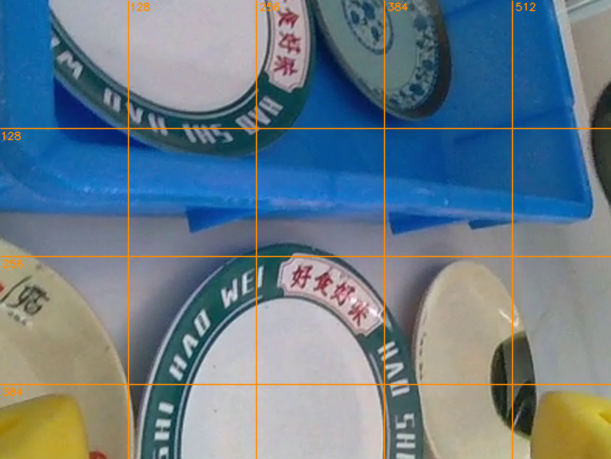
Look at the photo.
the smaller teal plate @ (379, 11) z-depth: 41.2 cm
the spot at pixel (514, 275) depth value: 50.6 cm
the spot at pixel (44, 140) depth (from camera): 13.6 cm
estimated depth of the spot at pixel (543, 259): 55.4 cm
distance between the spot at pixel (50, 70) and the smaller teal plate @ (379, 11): 31.5 cm
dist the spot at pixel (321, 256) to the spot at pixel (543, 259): 31.7 cm
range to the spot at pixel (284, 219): 32.5 cm
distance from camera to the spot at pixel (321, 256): 31.4 cm
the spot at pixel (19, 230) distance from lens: 22.4 cm
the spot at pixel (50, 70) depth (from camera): 14.0 cm
